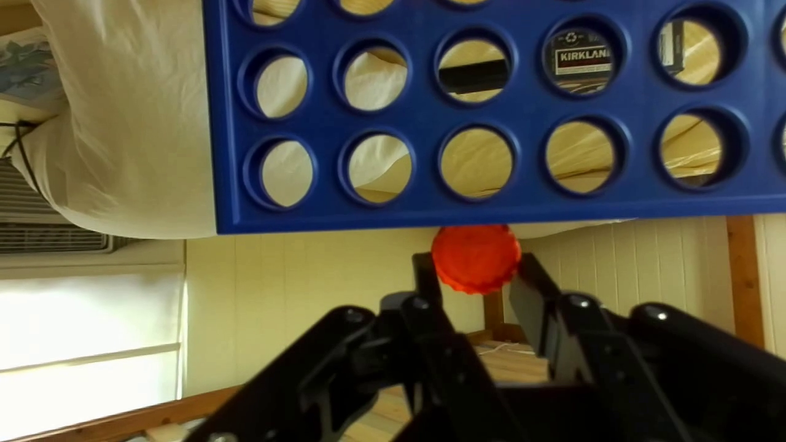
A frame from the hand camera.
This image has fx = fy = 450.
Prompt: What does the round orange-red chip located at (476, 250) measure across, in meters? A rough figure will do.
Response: 0.03 m

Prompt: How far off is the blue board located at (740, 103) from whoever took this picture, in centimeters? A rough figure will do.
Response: 14 cm

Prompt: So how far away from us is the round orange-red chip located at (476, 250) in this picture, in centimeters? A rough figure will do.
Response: 16 cm

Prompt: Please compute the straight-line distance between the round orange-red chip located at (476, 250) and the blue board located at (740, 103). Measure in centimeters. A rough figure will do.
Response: 9 cm

